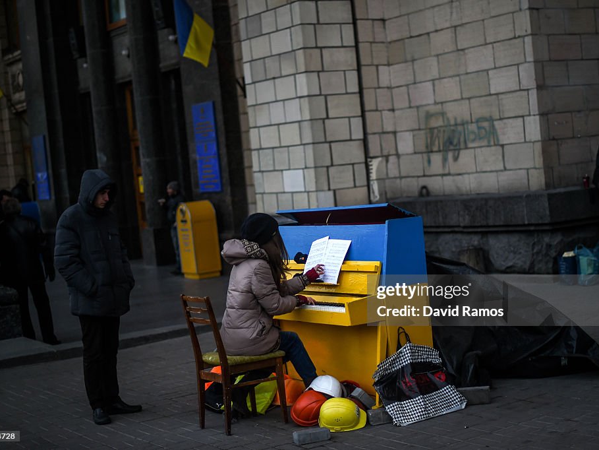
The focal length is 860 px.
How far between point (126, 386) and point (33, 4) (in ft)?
49.1

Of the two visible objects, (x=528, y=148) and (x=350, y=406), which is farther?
(x=528, y=148)

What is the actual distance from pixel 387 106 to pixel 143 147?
6189mm

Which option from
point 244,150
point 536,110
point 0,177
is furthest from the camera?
point 0,177

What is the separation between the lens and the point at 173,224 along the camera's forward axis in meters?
15.3

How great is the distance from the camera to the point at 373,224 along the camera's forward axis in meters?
6.07

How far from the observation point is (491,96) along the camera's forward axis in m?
10.8

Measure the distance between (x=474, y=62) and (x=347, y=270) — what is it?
5.69m

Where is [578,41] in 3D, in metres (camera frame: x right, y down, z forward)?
(3.47, -2.27, 10.62)

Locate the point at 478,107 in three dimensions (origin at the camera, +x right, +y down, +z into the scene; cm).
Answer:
(229, -151, 1099)

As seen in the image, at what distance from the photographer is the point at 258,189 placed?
41.1ft

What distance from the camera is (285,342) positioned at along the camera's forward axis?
6.03m

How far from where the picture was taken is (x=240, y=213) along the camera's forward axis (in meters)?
14.6

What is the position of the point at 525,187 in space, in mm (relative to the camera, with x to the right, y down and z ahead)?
(2772, -465, 10487)

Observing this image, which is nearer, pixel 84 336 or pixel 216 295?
pixel 84 336

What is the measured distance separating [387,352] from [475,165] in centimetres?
562

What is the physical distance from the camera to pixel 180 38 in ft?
45.2

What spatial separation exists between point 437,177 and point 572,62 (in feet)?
7.63

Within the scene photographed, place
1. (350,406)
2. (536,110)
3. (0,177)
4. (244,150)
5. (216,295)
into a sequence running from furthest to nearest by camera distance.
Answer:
(0,177) > (244,150) > (216,295) > (536,110) > (350,406)

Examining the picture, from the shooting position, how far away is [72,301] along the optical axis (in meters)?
6.44

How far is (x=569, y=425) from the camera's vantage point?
5227 mm

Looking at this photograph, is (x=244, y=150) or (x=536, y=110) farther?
(x=244, y=150)

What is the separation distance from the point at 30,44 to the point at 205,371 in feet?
53.7
